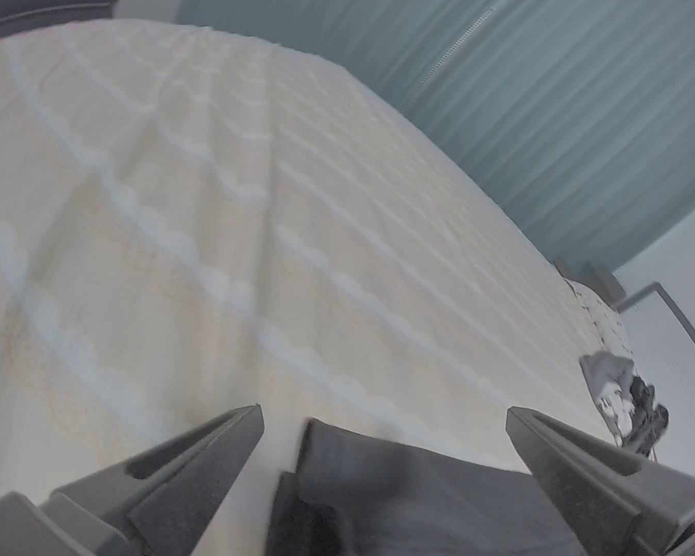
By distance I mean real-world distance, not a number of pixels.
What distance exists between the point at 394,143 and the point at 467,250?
0.334 m

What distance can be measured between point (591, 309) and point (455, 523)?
1381 mm

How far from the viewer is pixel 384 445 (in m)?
0.138

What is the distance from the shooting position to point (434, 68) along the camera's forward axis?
1080 mm

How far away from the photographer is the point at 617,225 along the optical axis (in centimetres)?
116.1

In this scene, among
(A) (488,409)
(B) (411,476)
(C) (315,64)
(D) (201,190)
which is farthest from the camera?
(C) (315,64)

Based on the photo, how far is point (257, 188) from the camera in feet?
0.694

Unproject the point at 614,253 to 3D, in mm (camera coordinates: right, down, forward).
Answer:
(1807, -184, 1273)

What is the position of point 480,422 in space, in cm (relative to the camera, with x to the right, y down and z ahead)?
(11.5, 13.0, 20.0)

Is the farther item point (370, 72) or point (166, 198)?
point (370, 72)

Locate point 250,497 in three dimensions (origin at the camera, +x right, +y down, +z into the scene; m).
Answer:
(-0.046, 0.096, 0.095)

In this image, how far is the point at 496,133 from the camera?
3.819ft

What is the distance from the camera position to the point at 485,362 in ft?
0.850

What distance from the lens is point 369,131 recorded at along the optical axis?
0.535 metres

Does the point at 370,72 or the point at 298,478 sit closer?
the point at 298,478

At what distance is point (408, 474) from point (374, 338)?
0.097 metres

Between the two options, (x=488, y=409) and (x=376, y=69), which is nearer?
(x=488, y=409)

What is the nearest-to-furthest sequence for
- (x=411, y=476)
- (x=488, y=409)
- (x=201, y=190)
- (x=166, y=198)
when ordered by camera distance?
(x=411, y=476), (x=166, y=198), (x=201, y=190), (x=488, y=409)

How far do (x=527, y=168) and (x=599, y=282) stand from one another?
3.008 feet

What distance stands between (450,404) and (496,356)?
4.96 inches

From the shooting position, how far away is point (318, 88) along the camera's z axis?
539mm

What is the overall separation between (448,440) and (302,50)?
1766 millimetres

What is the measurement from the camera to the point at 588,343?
668 mm
